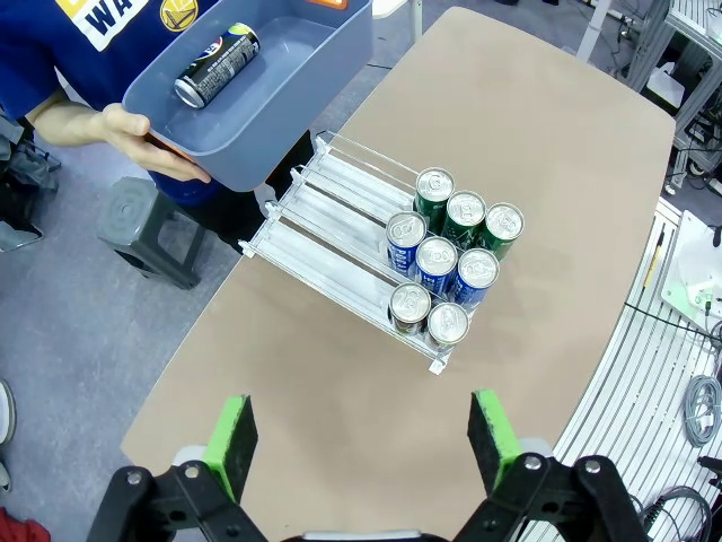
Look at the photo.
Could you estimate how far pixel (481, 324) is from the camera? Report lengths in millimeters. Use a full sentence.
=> The range from the camera to pixel (481, 324) is 606 mm.
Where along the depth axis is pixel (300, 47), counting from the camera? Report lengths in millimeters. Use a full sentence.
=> Measured from the camera, pixel (300, 47) is 476 mm away.
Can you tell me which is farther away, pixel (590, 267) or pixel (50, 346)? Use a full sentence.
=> Of pixel (590, 267) and pixel (50, 346), the more remote from the camera is pixel (50, 346).
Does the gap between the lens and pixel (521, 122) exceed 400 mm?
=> yep
